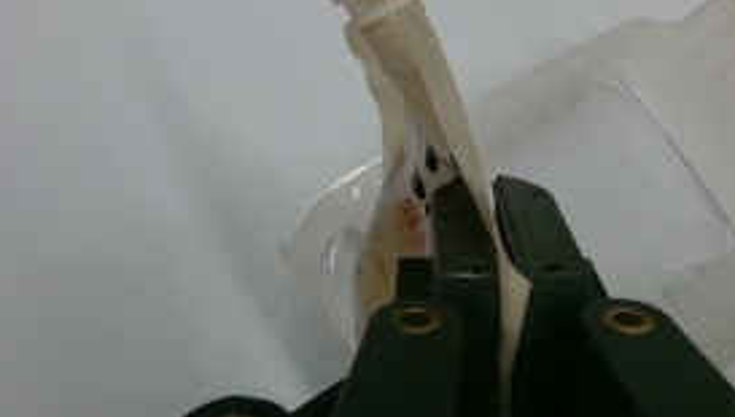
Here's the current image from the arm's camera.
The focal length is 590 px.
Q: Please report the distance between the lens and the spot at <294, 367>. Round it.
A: 11 in
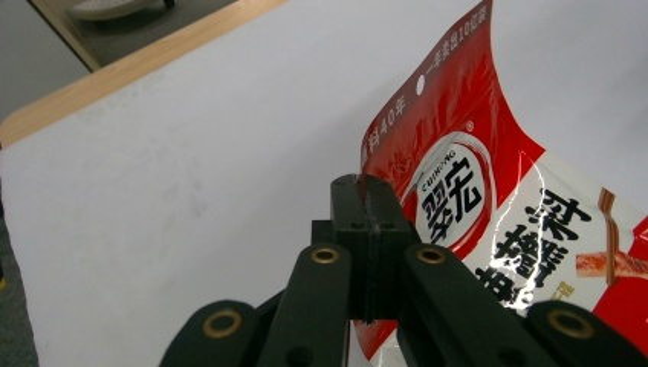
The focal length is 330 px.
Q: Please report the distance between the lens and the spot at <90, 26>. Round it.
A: 62 in
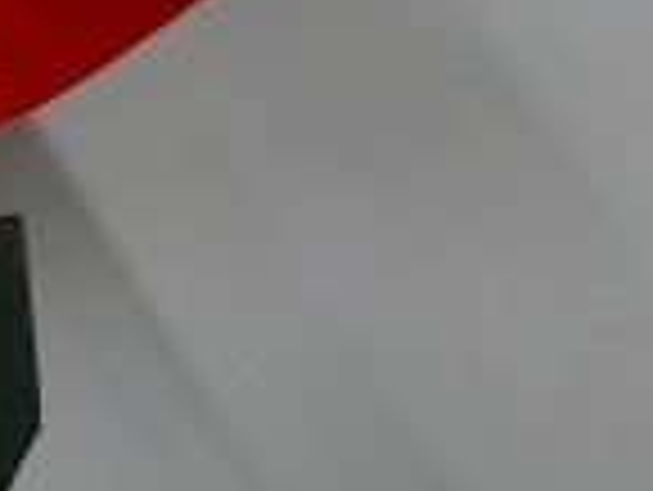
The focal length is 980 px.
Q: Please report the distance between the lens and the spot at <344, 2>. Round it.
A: 11 in
